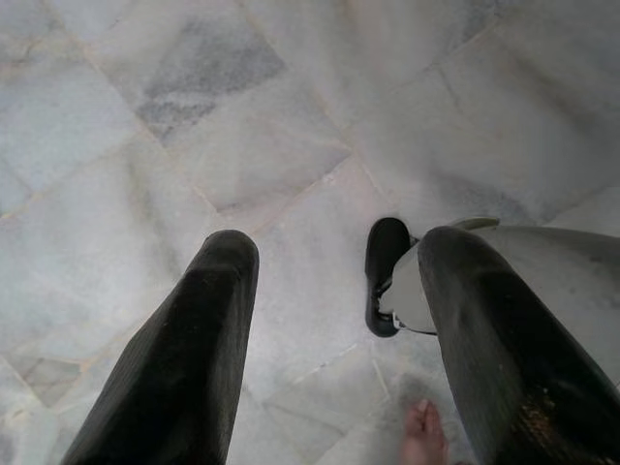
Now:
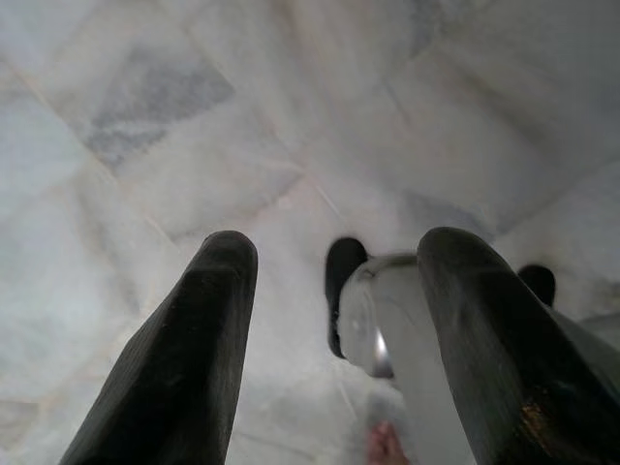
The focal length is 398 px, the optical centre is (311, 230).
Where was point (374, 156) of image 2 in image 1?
[421, 138]
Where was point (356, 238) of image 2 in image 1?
[398, 218]
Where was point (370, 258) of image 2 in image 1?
[412, 238]
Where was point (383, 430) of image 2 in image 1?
[421, 408]
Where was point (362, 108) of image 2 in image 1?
[412, 89]
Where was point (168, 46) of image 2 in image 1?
[222, 20]
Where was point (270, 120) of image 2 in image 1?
[320, 97]
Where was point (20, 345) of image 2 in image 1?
[65, 307]
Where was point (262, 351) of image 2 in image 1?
[299, 325]
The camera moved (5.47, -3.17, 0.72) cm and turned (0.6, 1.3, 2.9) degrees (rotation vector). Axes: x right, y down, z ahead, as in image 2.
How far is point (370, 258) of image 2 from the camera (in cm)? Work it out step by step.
Match in image 1: (412, 238)
Lens distortion: small
With the camera's turn undone = (412, 238) rotated by (-0.6, -1.3, -2.9) degrees = (403, 237)
Disparity in x = 403 − 370 = 33 px
Pixels from centre = 403 − 311 = 92 px
Depth = (focal length × move right − pixels from centre × move ahead) ÷ disparity = (398 × 5.47 − 92 × 0.72) ÷ 33 = (2177.06 − 66.24) ÷ 33 = 2110.82 ÷ 33 = 64.0 cm
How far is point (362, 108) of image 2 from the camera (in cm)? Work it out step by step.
Match in image 1: (412, 89)
Lens distortion: small
With the camera's turn undone = (412, 89) rotated by (-0.6, -1.3, -2.9) degrees = (395, 90)
Disparity in x = 395 − 362 = 33 px
Pixels from centre = 395 − 311 = 84 px
Depth = (focal length × move right − pixels from centre × move ahead) ÷ disparity = (398 × 5.47 − 84 × 0.72) ÷ 33 = (2177.06 − 60.48) ÷ 33 = 2116.58 ÷ 33 = 64.1 cm
